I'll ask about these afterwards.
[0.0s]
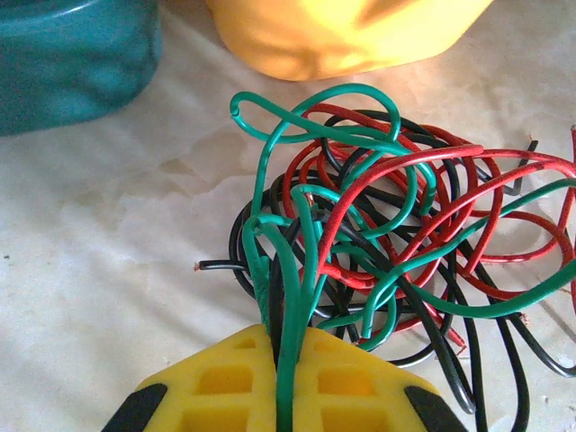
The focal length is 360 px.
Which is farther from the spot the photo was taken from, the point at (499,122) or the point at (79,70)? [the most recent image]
The point at (499,122).
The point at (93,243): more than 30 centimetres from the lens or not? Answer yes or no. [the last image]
No.
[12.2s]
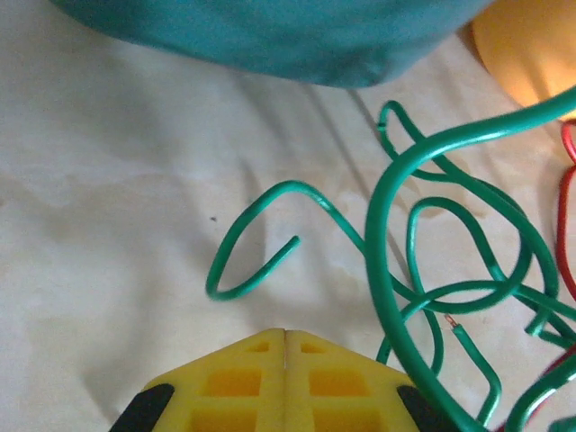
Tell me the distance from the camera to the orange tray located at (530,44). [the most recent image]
Around 13.0 centimetres.
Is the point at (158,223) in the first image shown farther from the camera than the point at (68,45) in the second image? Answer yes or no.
Yes.
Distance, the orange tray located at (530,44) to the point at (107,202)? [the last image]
Around 15.8 centimetres.
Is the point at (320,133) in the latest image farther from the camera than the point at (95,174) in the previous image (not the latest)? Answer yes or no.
No.
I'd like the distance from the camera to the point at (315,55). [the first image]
Around 16.1 centimetres.
